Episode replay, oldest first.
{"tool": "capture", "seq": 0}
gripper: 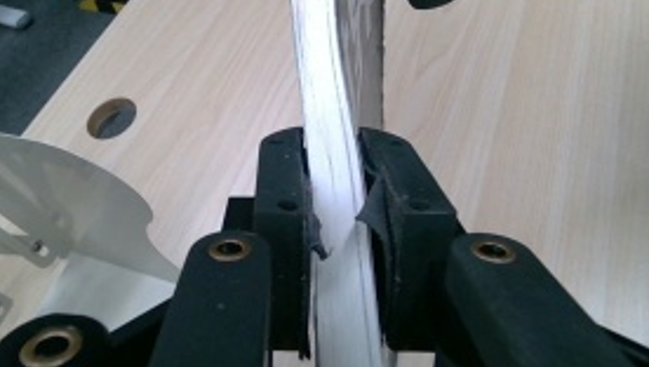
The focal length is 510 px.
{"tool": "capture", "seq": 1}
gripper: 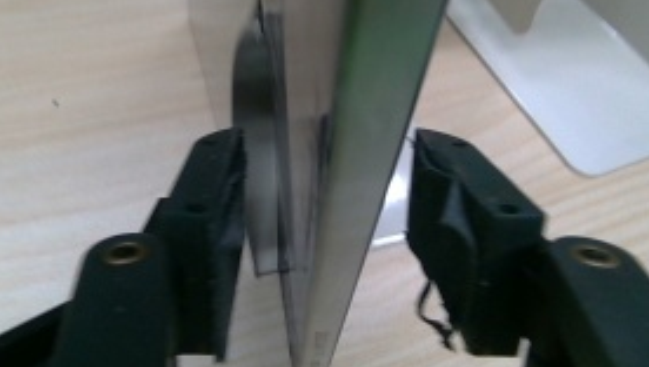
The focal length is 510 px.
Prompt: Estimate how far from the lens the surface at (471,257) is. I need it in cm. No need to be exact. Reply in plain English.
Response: Its depth is about 8 centimeters.

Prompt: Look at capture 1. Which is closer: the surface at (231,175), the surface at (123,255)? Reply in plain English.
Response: the surface at (123,255)

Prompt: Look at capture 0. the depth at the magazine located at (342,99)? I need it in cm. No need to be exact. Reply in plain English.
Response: Estimated at 10 centimeters.

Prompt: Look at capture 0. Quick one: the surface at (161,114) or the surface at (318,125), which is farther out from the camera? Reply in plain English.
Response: That's the surface at (161,114).

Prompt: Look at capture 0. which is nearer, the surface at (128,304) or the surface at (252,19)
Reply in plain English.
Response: Looks like the surface at (128,304).

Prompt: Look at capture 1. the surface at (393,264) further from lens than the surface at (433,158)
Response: Yes

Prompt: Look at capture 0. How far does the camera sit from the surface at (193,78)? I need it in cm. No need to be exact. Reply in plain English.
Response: The depth is 47 centimeters.

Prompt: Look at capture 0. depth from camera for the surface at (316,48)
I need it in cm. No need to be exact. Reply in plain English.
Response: Around 11 centimeters.

